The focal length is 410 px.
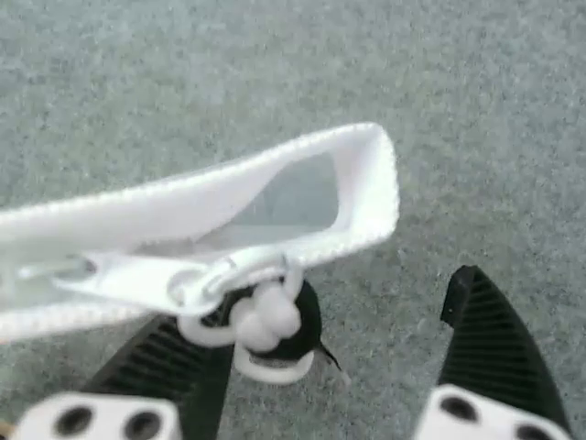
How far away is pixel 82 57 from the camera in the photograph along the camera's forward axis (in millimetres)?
296

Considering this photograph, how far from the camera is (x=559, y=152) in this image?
0.901ft

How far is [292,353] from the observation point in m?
0.105

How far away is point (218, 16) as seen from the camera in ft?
0.991

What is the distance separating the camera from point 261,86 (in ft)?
0.948

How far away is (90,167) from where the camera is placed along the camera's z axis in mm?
278

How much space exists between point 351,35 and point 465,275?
0.757 ft

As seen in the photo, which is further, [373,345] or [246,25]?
[246,25]

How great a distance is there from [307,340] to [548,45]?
0.983 feet

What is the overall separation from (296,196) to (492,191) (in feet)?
0.415

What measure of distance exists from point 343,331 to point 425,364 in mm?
51

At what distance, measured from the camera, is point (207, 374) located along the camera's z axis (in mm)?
88

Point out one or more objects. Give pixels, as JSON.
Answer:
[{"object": "pouch", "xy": [228, 207]}, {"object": "bead", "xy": [265, 322]}]

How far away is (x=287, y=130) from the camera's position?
0.281m

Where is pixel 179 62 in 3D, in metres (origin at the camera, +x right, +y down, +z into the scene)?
(-0.077, -0.107, 0.294)

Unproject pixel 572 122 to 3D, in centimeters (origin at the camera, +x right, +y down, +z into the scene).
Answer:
(19.1, -6.2, 27.9)

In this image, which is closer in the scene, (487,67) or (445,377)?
(445,377)
